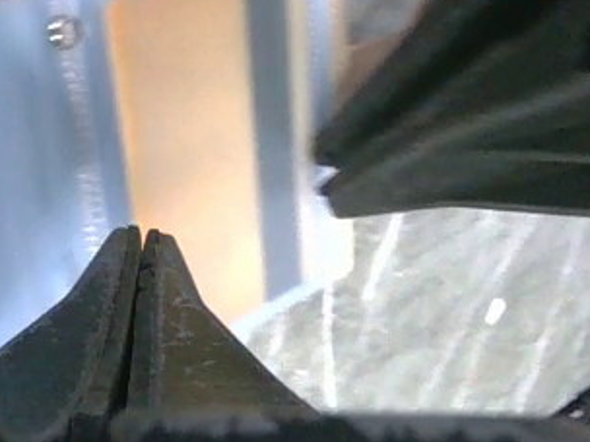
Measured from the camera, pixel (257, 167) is 21 centimetres away.
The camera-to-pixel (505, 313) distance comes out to 33 centimetres.
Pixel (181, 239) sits 20 centimetres from the camera.
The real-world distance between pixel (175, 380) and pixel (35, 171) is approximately 10 centimetres.
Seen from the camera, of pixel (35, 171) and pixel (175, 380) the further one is pixel (35, 171).
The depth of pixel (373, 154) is 19 centimetres.
